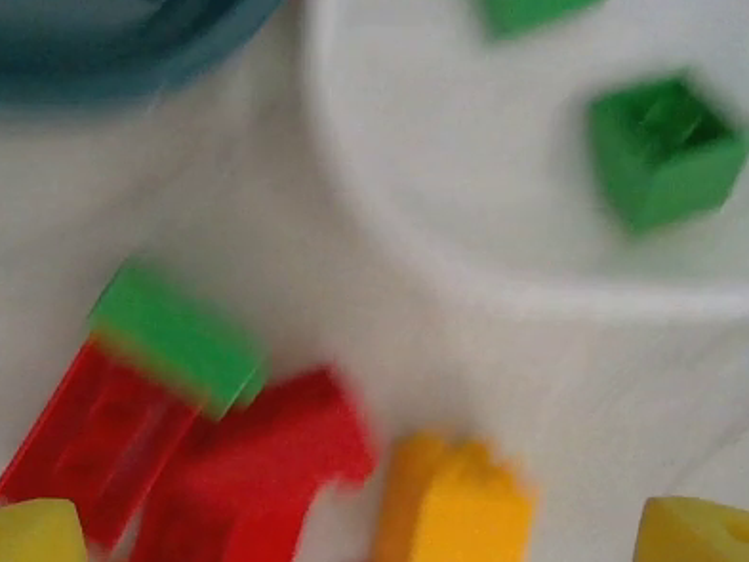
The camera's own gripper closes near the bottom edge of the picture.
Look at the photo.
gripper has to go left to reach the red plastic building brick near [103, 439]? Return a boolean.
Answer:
True
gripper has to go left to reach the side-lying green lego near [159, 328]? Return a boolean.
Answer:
True
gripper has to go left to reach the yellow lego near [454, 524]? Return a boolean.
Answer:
False
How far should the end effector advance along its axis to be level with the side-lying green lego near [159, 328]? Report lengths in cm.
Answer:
Approx. 7.6 cm
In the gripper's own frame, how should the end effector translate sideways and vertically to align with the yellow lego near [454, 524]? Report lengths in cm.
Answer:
Right 2.5 cm, then down 7.3 cm
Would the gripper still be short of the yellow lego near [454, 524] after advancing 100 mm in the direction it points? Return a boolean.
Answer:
False
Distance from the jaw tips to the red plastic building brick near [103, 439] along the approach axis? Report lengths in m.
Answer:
Approx. 0.073 m
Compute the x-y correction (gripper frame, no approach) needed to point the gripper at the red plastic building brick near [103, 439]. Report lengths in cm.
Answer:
Left 6.0 cm, then down 4.5 cm
